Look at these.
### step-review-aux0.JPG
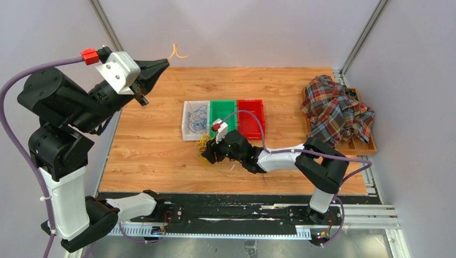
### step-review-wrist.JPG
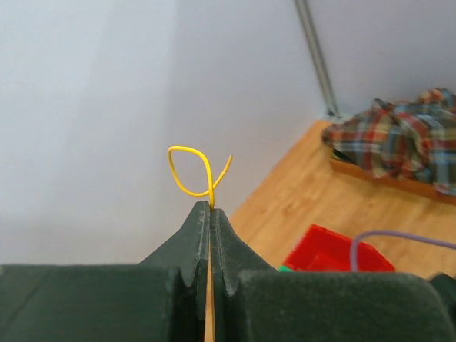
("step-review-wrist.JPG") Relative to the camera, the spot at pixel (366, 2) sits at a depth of 842 mm.
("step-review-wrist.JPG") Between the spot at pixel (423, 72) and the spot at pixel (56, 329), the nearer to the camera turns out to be the spot at pixel (56, 329).
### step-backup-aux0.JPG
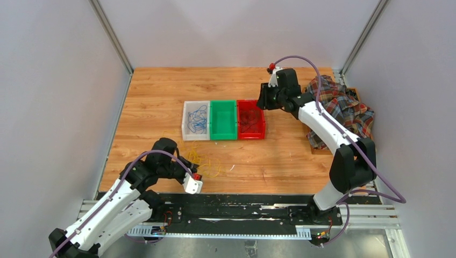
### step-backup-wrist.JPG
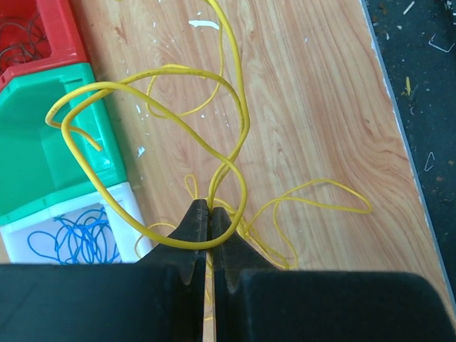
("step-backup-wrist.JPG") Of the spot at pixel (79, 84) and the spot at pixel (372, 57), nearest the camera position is the spot at pixel (372, 57).
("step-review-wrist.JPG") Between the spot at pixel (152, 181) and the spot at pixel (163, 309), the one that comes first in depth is the spot at pixel (163, 309).
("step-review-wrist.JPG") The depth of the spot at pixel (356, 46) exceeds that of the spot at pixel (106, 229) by 195 mm.
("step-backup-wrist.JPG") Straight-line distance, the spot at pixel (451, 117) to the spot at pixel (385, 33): 67 mm.
